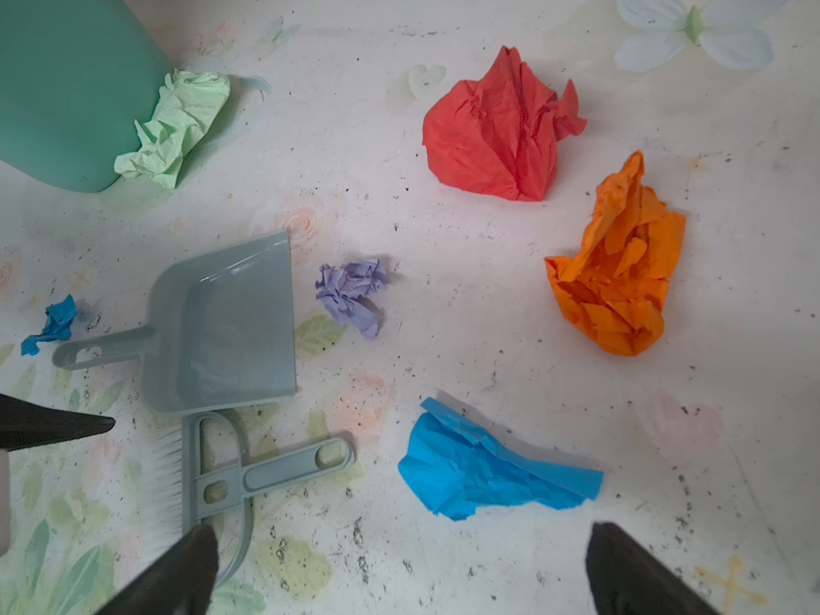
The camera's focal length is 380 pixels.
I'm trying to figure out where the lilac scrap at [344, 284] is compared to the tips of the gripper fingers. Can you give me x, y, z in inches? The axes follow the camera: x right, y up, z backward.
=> -1.5, 3.0, -6.2
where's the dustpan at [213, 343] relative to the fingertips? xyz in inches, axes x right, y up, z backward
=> -5.9, 1.6, -8.1
